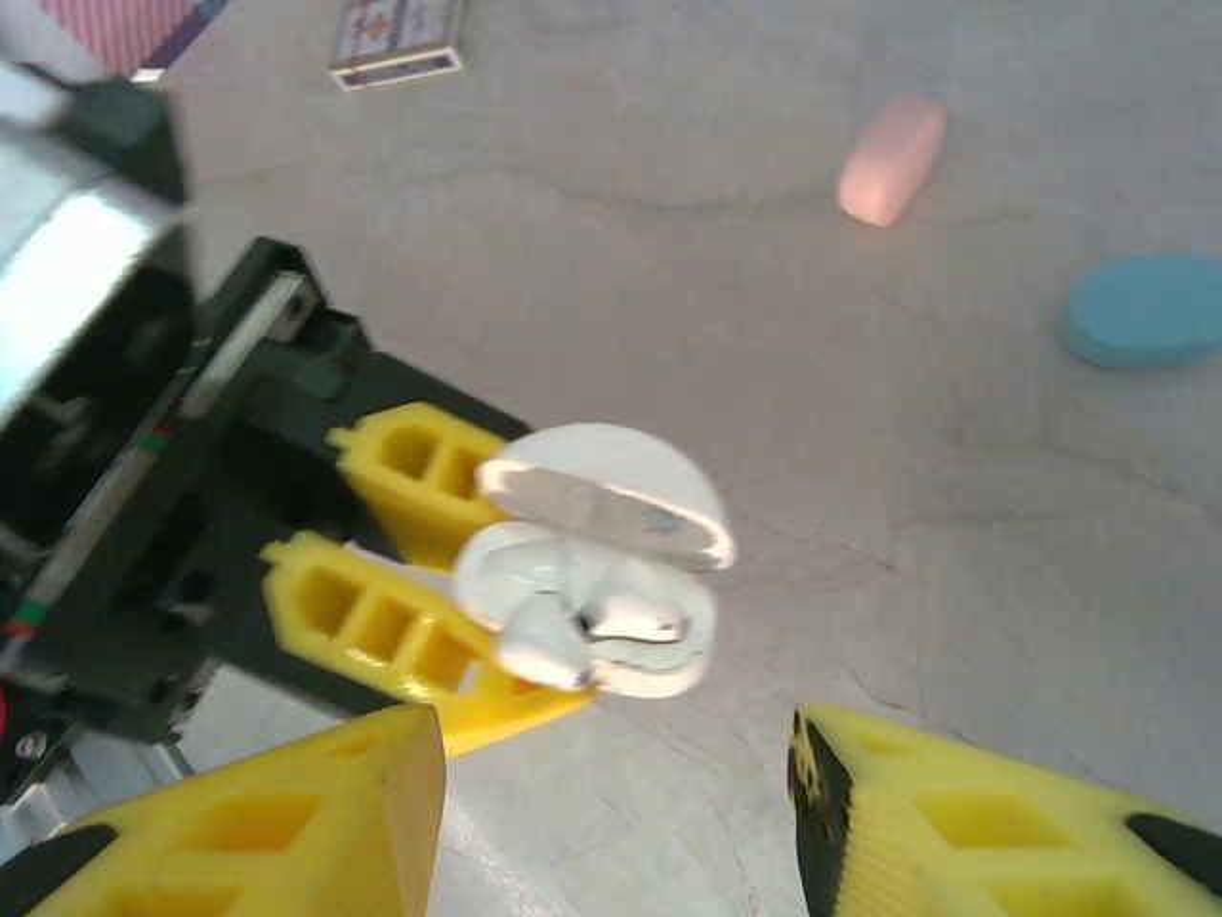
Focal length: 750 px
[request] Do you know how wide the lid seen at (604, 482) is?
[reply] ~2.2 cm.
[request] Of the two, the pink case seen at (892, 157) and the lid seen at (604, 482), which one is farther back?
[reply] The pink case.
